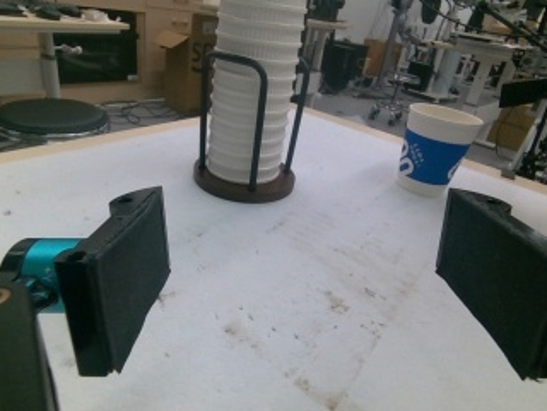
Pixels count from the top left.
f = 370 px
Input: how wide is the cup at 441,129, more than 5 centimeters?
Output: yes
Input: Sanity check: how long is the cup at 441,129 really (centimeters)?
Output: about 10.7 centimeters
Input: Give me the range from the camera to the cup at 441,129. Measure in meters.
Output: about 0.388 meters
